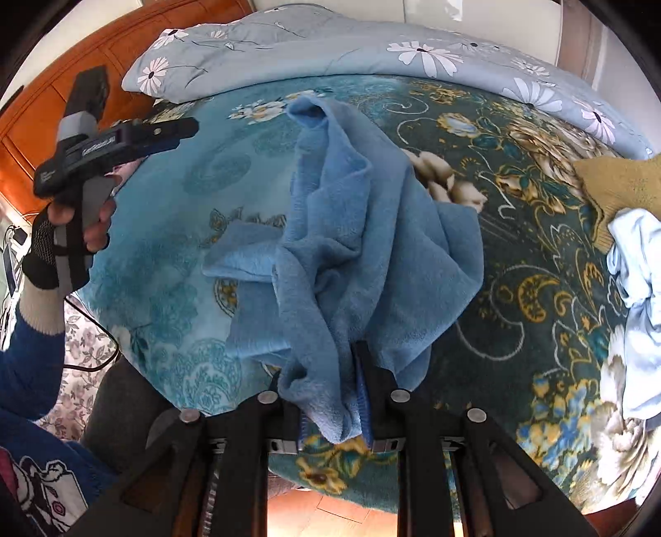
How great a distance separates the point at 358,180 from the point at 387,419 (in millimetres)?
120

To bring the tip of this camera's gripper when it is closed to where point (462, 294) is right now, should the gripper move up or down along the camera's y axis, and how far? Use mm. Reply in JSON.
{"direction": "up", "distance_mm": 31}

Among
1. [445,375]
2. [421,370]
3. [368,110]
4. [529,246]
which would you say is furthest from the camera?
[368,110]

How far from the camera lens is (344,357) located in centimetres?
10.9

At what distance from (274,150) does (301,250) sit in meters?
0.28

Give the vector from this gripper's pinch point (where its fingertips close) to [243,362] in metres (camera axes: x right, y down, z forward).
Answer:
(-0.076, 0.031, 0.076)

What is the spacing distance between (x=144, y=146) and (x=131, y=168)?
48.4cm

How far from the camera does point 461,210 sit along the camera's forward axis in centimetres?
16.8

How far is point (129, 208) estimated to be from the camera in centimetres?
36.7

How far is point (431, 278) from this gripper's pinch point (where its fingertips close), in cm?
6.8

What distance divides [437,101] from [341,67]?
0.26 meters

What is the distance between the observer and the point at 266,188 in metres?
0.29

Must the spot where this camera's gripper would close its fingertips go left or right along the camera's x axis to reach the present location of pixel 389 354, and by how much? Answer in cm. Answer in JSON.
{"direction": "right", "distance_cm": 3.0}

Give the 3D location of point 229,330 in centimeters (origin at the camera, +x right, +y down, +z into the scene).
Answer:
(-9.2, 4.1, 21.8)

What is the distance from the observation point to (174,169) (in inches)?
15.19

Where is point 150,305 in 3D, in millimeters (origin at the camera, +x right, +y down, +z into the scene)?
(-215, 25, 250)

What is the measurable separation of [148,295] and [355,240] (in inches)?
10.63

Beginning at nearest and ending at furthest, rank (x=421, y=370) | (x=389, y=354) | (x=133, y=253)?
(x=389, y=354) < (x=421, y=370) < (x=133, y=253)

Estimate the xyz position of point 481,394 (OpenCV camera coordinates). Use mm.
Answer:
(116, 83, 156)

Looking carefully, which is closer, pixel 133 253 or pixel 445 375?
pixel 445 375

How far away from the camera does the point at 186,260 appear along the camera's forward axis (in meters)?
0.26

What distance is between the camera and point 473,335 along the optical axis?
175mm

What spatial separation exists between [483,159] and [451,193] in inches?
3.76

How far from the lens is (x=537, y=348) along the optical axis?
157 millimetres

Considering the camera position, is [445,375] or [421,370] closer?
[421,370]

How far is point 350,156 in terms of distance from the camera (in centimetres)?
13.9

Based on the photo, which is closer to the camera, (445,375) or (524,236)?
(445,375)
